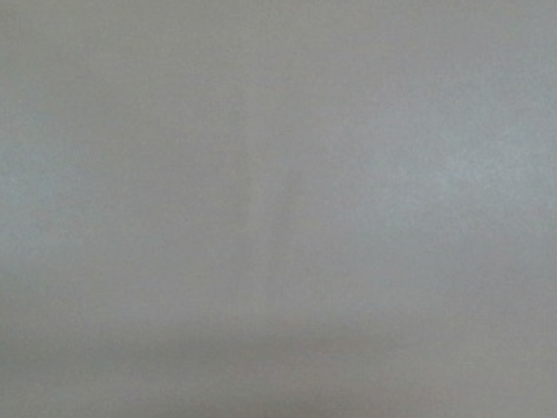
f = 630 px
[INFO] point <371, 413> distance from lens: 657 mm
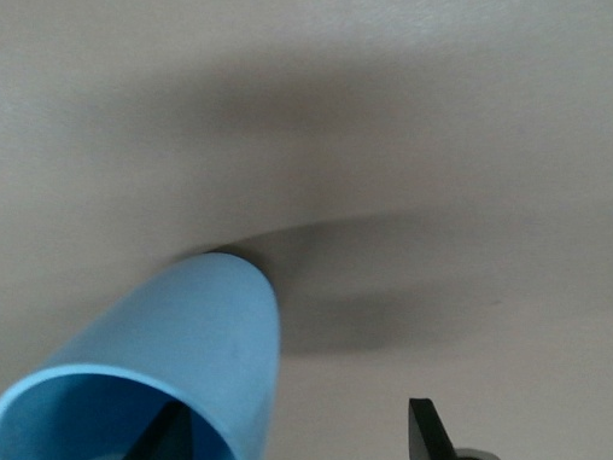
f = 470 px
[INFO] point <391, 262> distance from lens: 214 mm
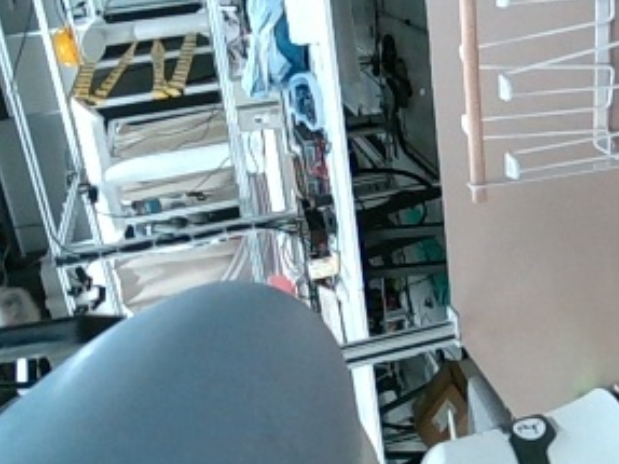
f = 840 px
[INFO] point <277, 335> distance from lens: 167 mm
